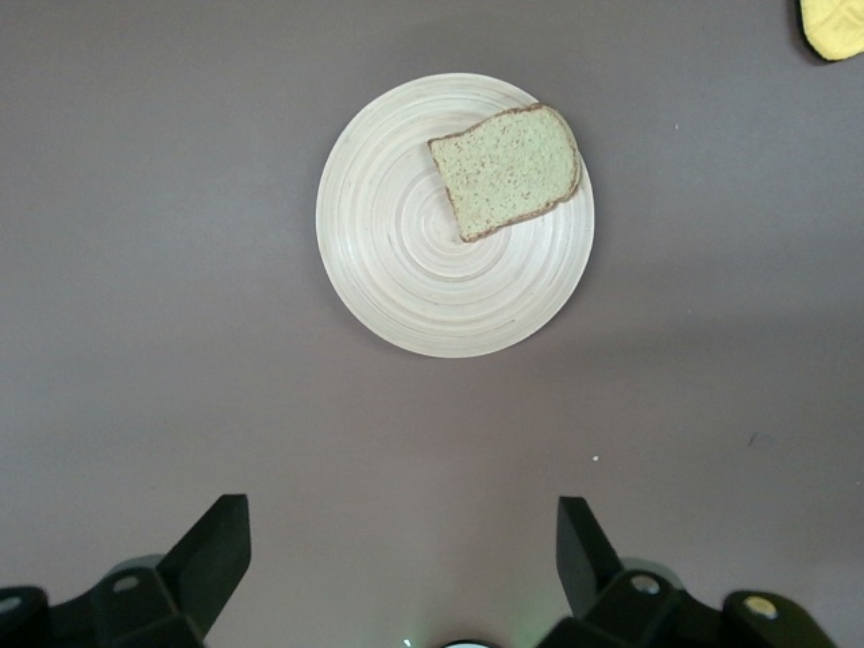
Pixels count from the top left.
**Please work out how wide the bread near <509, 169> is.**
14 centimeters

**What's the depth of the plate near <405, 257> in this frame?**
60 centimeters

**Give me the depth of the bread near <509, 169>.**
55 centimeters

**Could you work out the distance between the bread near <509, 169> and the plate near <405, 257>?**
15 centimeters

